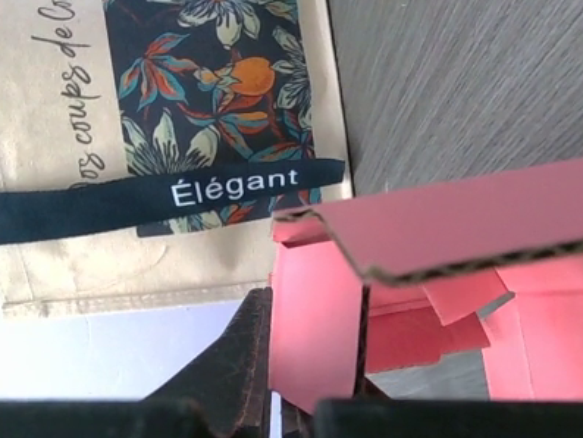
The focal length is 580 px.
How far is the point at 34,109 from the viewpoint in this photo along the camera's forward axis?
1.181 feet

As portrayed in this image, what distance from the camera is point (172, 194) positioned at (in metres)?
0.381

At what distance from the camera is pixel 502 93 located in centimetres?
19.8

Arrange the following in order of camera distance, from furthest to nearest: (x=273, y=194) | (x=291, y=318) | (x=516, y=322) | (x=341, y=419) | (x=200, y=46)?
1. (x=273, y=194)
2. (x=200, y=46)
3. (x=516, y=322)
4. (x=291, y=318)
5. (x=341, y=419)

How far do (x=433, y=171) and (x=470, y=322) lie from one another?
8.4 centimetres

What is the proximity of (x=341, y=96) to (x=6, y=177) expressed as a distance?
0.232 m

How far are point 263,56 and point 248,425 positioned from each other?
0.355 meters

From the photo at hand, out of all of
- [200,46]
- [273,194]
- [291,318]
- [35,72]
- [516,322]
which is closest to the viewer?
[291,318]

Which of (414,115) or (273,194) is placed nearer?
(414,115)

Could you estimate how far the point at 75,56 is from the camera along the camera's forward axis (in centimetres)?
35.9

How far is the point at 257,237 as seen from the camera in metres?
0.416

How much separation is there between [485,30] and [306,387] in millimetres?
163

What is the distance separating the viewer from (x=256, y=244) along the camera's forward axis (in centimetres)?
41.6

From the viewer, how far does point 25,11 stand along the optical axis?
14.16 inches

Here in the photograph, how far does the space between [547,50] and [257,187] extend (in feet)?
0.809

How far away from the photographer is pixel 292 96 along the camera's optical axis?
411mm

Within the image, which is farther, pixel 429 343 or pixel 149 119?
pixel 149 119

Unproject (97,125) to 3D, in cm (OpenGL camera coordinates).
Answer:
(-12.6, 6.0, -37.4)

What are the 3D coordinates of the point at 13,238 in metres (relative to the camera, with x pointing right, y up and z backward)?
(-0.184, -0.013, -0.377)

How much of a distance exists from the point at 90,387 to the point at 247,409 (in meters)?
0.750

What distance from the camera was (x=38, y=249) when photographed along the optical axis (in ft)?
1.272

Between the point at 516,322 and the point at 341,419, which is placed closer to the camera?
the point at 341,419

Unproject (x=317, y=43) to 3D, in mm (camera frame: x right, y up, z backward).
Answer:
(19, 125, -414)
